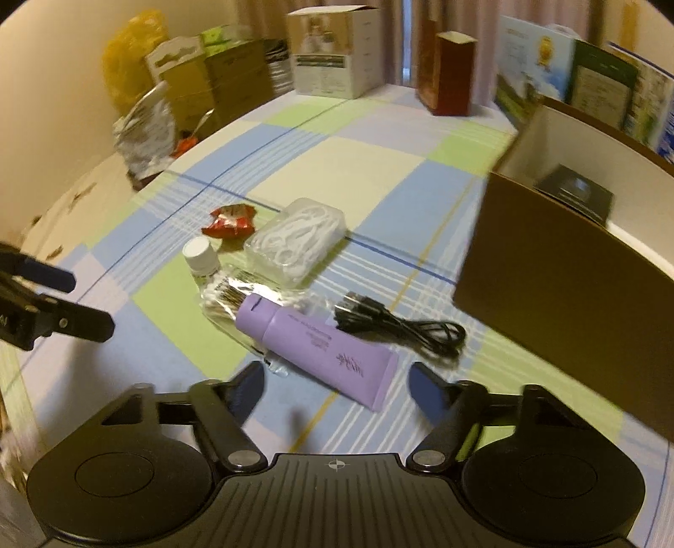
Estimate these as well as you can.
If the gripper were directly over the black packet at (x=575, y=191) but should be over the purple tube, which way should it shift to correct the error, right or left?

Left.

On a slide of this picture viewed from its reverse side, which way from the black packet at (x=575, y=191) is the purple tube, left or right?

Right.

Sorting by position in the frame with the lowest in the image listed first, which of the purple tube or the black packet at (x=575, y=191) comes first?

The purple tube.

